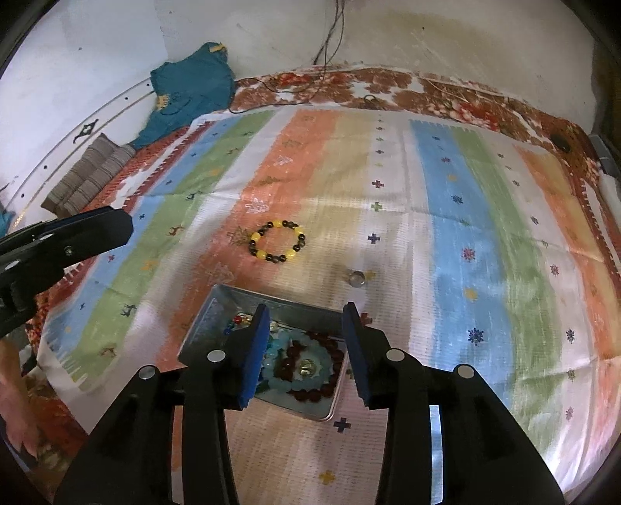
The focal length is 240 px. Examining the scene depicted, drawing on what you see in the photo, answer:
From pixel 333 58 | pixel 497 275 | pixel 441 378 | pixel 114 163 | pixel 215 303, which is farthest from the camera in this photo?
pixel 333 58

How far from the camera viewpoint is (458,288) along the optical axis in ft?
0.830

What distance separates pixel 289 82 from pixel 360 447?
3.435ft

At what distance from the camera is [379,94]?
630 mm

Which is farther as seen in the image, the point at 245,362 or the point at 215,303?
the point at 215,303

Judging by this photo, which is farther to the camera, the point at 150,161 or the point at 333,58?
the point at 333,58

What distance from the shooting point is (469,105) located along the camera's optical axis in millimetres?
546

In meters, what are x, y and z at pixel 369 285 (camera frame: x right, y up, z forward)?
(0.070, -0.037, 0.273)

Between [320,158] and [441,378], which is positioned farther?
[320,158]

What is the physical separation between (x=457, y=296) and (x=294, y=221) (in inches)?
9.72

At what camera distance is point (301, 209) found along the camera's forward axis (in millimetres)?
361

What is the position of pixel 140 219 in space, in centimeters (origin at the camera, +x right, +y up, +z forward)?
(-35.7, 7.3, 40.8)

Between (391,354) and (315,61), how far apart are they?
106.0 centimetres

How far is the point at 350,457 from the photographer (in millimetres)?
157

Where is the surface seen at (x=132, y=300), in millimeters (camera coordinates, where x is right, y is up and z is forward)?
(-273, -71, 287)

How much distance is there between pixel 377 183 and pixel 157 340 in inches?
15.88

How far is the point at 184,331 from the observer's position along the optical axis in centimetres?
25.4

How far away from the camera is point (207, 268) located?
1.018 feet

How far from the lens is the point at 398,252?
29.3 centimetres

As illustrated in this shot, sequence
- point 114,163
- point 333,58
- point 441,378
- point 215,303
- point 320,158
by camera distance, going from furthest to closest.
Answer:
point 333,58 → point 114,163 → point 320,158 → point 215,303 → point 441,378

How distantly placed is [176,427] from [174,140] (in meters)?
0.806

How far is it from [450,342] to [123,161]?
99.4 centimetres

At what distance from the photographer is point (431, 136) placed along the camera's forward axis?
0.474m
